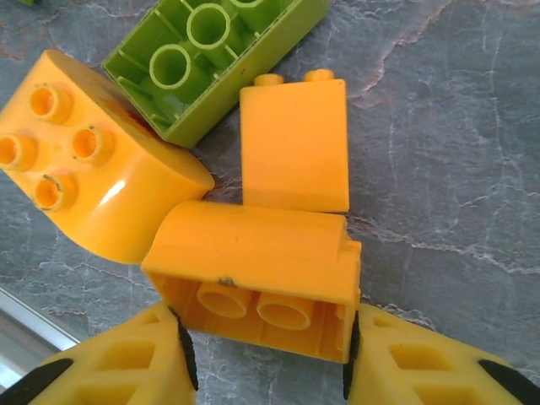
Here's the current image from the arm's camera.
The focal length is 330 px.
Would nudging the green lego at (182, 67) rightward in the camera's view give it more room from the orange lego at (295, 160)?
Answer:
no
Would it be wrong to deny that the orange lego at (295, 160) is to the right of the green lego at (182, 67), from the camera's perspective?
Answer:
yes
